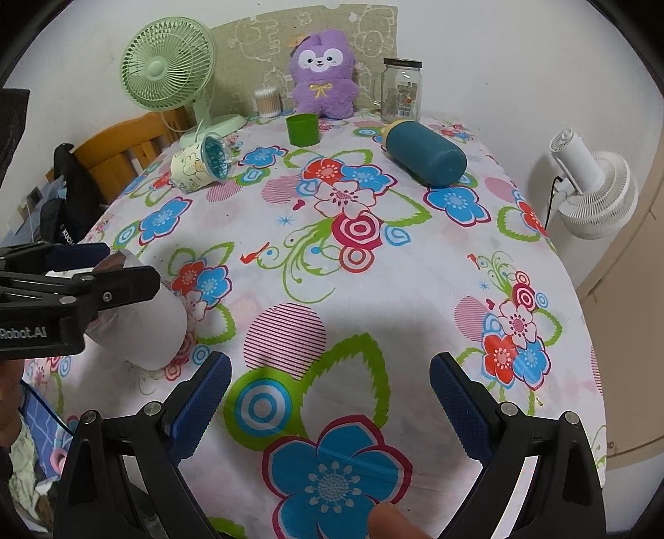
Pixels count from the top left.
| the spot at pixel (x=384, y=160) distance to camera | 32.2cm. |
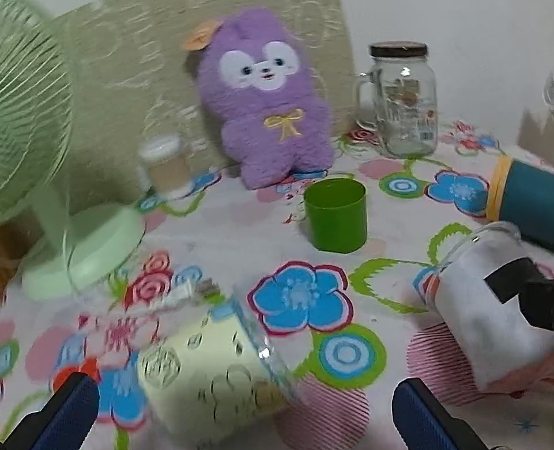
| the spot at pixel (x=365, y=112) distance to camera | 48.8cm. |
